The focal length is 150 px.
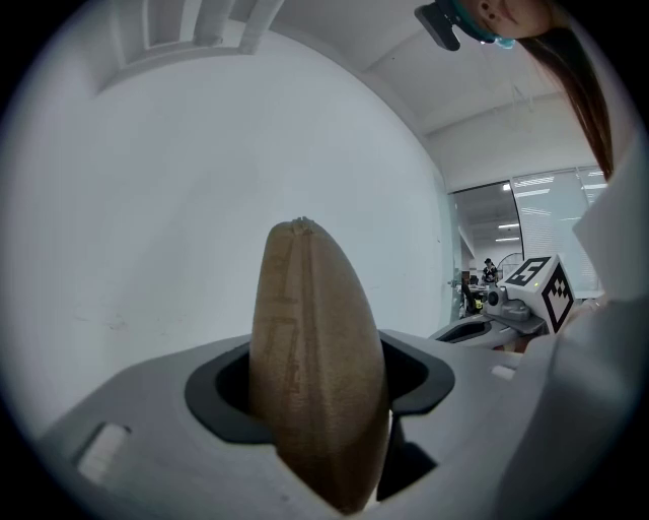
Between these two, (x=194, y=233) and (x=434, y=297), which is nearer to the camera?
(x=194, y=233)

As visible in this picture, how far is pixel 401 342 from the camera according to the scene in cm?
7.1

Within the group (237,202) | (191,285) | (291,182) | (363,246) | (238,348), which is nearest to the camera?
(238,348)

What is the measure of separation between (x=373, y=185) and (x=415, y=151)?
41.46 inches

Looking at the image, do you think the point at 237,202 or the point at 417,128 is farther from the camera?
the point at 417,128

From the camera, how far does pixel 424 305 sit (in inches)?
40.44

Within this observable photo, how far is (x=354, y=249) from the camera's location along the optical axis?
0.605 meters

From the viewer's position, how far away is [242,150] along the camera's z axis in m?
0.372

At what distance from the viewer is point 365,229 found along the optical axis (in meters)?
0.654

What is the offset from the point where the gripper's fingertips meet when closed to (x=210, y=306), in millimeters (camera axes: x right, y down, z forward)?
(-289, 65, 202)

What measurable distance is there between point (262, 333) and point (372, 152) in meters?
0.974

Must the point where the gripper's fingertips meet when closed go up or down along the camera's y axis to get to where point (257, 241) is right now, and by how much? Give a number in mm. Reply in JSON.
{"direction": "up", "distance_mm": 98}

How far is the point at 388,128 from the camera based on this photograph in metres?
0.933

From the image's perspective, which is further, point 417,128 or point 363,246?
point 417,128

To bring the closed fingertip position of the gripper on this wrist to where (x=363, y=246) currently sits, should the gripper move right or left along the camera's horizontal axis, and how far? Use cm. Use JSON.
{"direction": "right", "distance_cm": 15.3}

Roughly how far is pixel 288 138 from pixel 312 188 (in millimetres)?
210

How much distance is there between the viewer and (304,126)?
498 millimetres

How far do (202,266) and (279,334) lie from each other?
37.2cm

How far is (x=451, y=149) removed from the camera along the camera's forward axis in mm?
1450

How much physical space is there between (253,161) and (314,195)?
0.749ft

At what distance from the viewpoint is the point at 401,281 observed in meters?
0.814

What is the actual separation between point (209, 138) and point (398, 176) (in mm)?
1026

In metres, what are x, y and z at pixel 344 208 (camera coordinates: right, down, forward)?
(0.073, -0.194, 0.588)

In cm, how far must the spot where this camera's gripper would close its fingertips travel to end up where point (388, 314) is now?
73.4

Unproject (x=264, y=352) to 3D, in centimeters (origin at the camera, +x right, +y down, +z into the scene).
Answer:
(-2.8, 4.3, 6.0)

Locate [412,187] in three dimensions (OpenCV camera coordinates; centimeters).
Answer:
(66.2, -53.9, 102.1)

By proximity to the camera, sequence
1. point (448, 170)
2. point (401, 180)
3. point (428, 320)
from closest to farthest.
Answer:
point (401, 180), point (428, 320), point (448, 170)
